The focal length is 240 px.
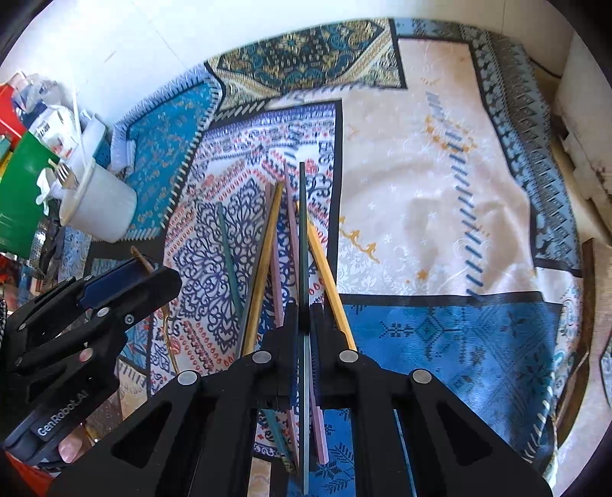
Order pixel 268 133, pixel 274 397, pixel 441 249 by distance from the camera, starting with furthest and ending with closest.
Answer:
1. pixel 268 133
2. pixel 441 249
3. pixel 274 397

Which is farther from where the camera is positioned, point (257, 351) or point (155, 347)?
point (155, 347)

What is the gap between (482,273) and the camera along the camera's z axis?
0.12m

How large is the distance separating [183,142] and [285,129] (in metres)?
0.15

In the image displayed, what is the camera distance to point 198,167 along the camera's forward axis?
23.4 centimetres

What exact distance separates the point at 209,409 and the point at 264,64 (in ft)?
1.11

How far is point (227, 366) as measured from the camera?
16.0 cm

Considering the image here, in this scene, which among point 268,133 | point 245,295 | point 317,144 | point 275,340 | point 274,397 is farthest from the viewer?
point 268,133

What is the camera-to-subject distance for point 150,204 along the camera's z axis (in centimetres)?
24.4

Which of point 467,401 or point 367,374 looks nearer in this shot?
point 367,374

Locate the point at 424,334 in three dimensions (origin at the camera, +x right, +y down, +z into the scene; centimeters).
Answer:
(8.0, 5.2, 12.9)

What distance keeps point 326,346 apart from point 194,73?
359 mm

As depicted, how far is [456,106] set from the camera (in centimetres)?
16.7

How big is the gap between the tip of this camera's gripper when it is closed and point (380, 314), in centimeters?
5.2

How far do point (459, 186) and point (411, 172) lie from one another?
0.134ft

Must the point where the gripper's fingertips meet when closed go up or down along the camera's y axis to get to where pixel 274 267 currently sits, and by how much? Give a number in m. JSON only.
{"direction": "up", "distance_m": 0.026}

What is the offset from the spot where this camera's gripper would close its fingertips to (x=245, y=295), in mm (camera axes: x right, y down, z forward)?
(-42, -4, 44)

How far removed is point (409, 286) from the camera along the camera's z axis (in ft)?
0.46

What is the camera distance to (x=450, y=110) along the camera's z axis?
0.552 ft

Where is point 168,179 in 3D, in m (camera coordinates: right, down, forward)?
(-0.160, -0.090, 0.247)

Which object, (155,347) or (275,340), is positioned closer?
(275,340)

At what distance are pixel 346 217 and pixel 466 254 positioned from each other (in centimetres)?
9.2

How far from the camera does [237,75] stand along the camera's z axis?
0.814ft

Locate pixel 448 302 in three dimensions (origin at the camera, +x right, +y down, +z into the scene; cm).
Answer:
(9.7, 3.3, 12.9)

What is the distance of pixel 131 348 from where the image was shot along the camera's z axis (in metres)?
0.19

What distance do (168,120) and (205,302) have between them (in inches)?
12.68

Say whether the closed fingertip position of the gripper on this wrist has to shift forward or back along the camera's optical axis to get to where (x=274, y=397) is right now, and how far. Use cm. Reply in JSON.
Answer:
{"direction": "back", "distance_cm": 6.4}
